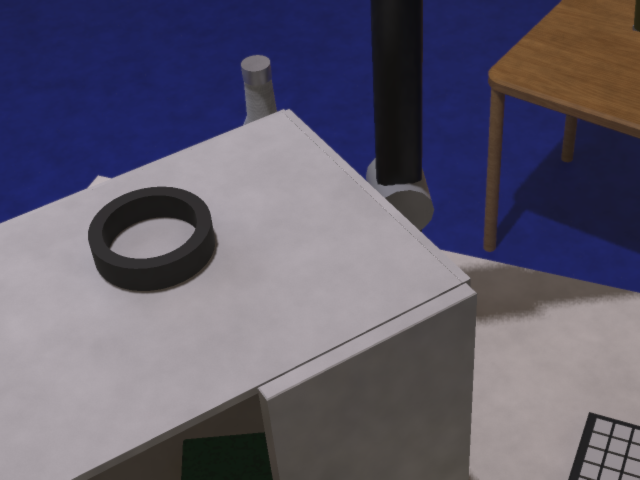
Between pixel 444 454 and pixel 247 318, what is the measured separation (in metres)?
0.23

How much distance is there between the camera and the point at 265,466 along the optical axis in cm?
102.0

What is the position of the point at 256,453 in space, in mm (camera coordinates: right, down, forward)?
(-63, 211, 1033)

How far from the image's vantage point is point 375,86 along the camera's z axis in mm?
1008

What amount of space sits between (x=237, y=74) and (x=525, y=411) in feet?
6.61

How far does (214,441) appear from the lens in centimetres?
104.7

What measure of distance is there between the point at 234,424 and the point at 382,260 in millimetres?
353

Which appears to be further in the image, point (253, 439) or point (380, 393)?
point (253, 439)

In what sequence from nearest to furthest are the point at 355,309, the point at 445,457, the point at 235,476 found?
the point at 355,309 < the point at 445,457 < the point at 235,476

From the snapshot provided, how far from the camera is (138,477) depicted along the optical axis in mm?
1052

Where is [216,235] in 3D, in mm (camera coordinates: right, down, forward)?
(-85, -4, 856)

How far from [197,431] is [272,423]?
0.36 m

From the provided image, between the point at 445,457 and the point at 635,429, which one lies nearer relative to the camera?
the point at 445,457

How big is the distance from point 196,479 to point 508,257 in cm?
143.0

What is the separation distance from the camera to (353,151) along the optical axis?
264.9 cm

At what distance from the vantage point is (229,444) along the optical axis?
1.04 m

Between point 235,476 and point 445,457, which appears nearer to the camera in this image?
point 445,457

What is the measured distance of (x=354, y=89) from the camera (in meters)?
2.85

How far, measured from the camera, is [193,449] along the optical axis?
1041mm

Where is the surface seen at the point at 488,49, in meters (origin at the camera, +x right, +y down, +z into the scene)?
(0.476, -0.538, 2.956)

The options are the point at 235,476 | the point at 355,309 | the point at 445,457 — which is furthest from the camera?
the point at 235,476

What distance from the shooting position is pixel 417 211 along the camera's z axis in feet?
3.56

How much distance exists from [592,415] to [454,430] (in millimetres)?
243
